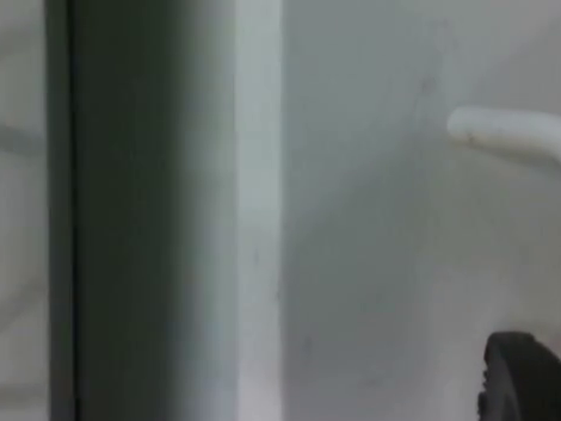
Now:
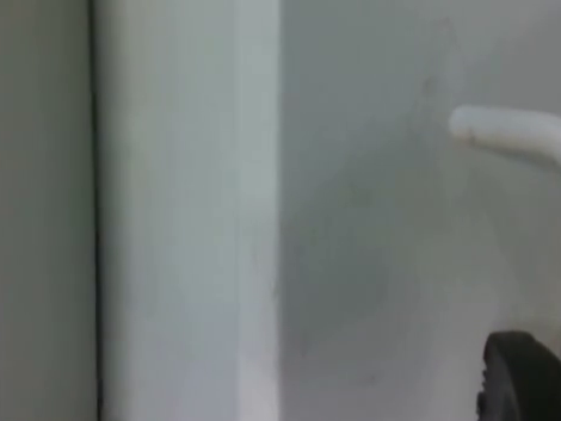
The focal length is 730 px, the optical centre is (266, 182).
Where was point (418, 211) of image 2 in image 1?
out of view
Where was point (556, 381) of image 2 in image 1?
on the gripper
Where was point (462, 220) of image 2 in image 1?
out of view
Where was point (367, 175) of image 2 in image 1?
out of view
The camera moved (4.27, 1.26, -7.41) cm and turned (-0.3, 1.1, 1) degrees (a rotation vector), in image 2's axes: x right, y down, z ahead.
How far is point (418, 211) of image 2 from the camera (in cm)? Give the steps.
In image 1: out of view, so can't triangulate
Estimated depth ≈ 12.6 cm
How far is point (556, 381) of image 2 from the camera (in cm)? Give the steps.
In image 1: it moves with the camera, so can't triangulate
Estimated depth ≈ 9.8 cm
